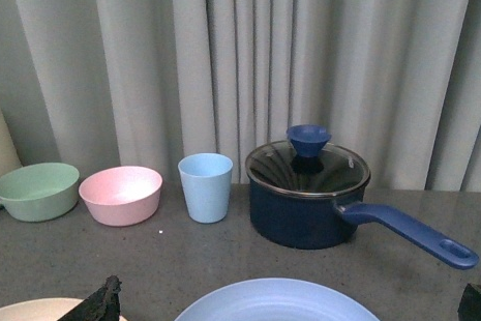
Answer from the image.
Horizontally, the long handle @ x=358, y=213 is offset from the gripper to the right.
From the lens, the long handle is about 474mm away.
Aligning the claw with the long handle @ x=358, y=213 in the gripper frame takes 113mm right and 177mm down.
